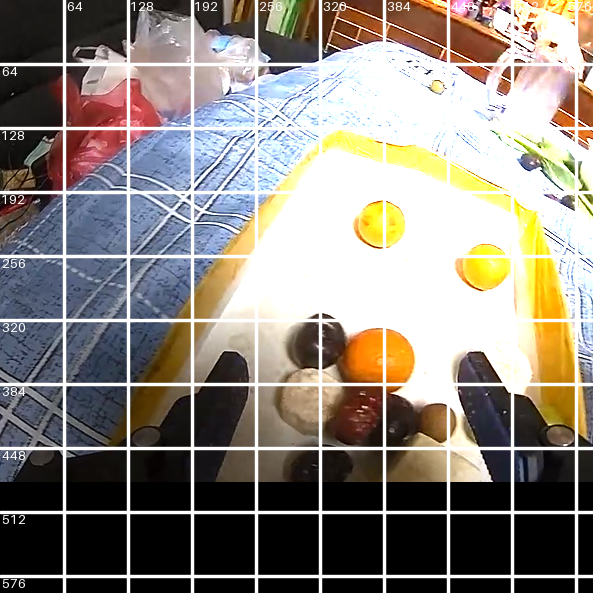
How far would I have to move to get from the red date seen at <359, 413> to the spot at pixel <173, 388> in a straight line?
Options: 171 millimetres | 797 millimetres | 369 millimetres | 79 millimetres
79 millimetres
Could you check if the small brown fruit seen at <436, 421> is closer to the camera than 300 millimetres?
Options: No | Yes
Yes
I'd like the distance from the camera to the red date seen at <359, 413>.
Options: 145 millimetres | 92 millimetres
145 millimetres
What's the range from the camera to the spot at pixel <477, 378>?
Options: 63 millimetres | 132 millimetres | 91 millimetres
91 millimetres
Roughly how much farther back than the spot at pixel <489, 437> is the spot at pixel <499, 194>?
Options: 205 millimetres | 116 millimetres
205 millimetres
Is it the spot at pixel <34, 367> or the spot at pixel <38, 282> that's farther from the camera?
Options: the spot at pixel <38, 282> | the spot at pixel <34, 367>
the spot at pixel <38, 282>
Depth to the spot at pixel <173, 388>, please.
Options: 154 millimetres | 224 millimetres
154 millimetres
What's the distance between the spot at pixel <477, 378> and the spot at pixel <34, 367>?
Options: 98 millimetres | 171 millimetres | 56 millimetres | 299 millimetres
171 millimetres
